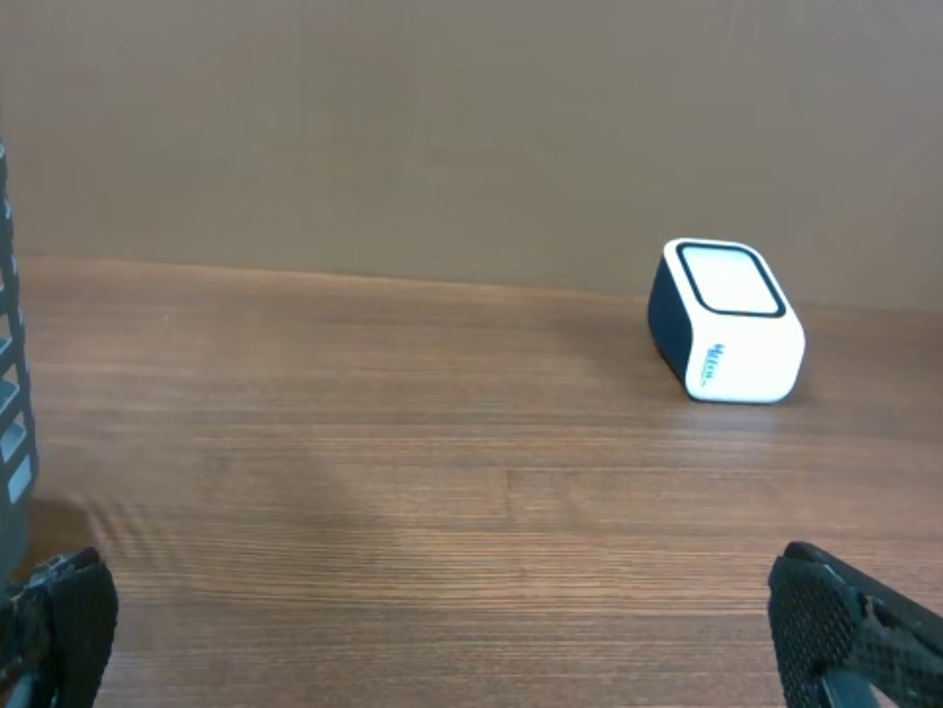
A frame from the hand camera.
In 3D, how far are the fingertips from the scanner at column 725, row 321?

about 425 millimetres

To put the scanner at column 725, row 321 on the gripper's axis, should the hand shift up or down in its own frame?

down

